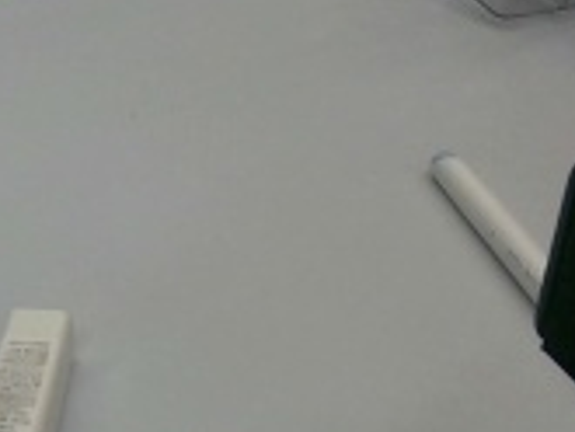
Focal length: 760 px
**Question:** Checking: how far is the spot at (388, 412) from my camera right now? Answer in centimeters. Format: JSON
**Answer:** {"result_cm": 22.9}

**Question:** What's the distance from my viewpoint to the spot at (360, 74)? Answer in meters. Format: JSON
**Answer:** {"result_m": 0.408}

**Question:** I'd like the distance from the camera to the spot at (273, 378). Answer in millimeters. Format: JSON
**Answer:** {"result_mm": 236}

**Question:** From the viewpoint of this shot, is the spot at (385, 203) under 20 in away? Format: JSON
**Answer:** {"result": true}

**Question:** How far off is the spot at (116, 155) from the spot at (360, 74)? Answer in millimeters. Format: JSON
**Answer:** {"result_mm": 143}

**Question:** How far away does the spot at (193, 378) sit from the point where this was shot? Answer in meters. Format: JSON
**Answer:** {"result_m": 0.232}

